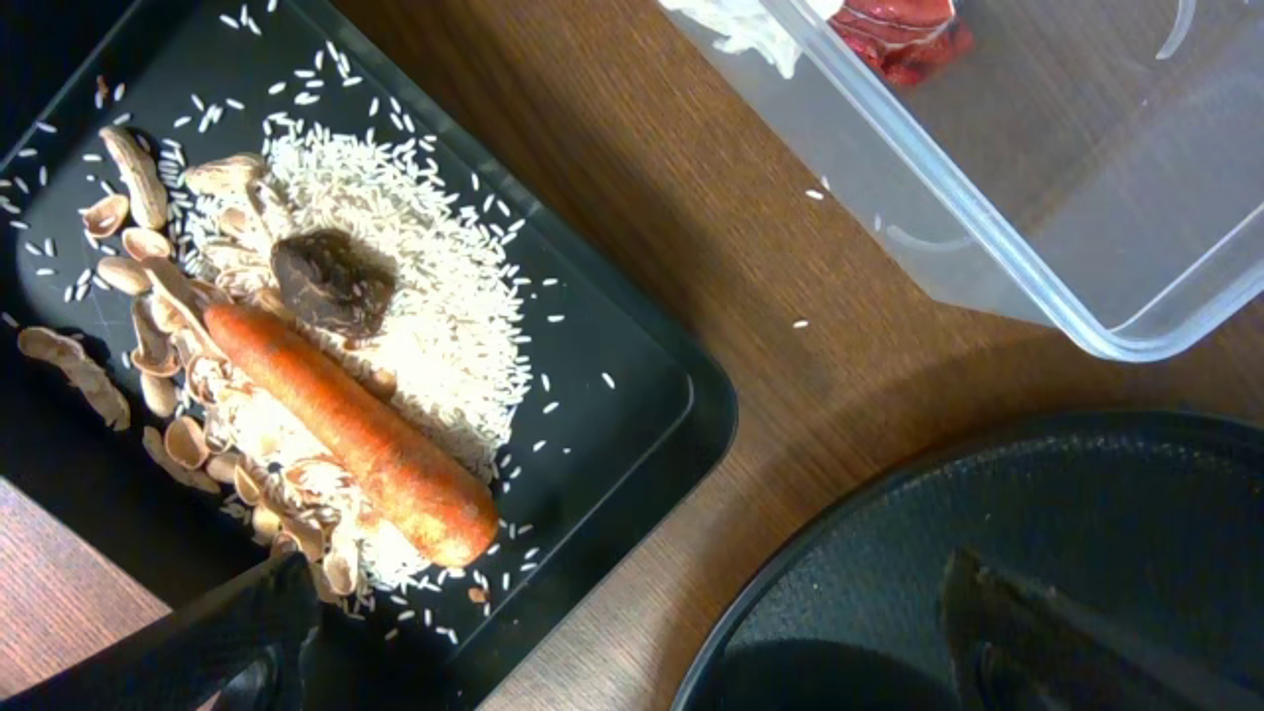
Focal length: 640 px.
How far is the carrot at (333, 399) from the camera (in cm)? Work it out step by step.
Real size ≈ 12.3 cm
Edges: (241, 307), (484, 550)
Size in pixels = sqrt((484 - 241)^2 + (550 - 307)^2) = 344 px
Distance = focal length * real size / size in pixels = 640 * 12.3 / 344 = 22.9 cm
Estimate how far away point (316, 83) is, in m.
0.233
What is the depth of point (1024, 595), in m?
0.080
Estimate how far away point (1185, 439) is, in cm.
25.6
